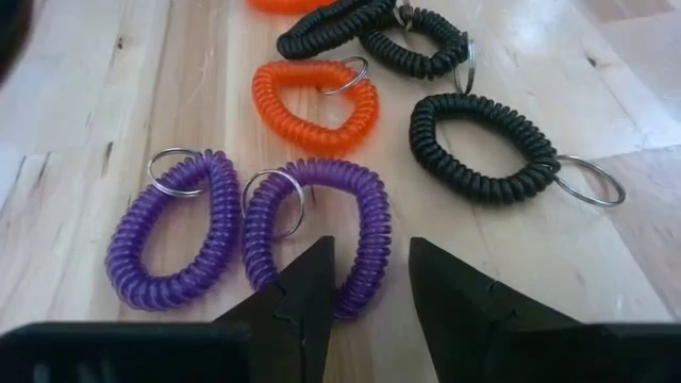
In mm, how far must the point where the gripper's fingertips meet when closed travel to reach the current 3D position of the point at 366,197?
19

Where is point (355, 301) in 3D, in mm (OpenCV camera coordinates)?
(4, 33, 105)

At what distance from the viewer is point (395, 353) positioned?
0.105 metres

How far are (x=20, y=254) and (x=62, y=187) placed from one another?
0.096ft

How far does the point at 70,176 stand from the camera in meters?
0.144

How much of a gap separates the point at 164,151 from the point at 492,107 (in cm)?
13.7

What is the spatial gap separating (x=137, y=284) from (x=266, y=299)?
0.069 metres

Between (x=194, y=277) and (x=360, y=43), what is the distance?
5.18 inches

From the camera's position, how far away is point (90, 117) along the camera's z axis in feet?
0.523

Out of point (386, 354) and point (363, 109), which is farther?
point (363, 109)

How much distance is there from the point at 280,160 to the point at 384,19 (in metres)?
0.087

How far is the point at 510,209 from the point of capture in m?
0.125

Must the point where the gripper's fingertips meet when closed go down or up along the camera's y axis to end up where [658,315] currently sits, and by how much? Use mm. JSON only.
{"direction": "down", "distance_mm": 18}

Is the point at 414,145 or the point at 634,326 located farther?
the point at 414,145

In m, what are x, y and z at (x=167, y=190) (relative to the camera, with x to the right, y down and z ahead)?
(-0.065, -0.001, 0.127)

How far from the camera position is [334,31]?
0.526ft

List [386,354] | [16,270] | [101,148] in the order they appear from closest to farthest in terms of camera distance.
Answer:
[386,354] < [16,270] < [101,148]

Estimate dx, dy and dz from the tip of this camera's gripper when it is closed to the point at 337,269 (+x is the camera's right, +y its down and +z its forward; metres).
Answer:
(-0.012, 0.007, 0.009)

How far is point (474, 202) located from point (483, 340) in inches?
2.85

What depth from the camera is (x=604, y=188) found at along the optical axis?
12.6 centimetres

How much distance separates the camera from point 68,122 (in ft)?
0.521

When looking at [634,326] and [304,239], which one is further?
[304,239]

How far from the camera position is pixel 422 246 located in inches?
3.87

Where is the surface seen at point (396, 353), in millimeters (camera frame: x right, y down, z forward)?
(16, 49, 105)

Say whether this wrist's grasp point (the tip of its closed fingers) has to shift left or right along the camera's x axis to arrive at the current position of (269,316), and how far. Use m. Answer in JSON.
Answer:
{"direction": "left", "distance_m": 0.023}

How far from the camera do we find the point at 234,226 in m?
0.122

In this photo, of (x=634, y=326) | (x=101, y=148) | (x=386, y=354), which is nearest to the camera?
(x=634, y=326)
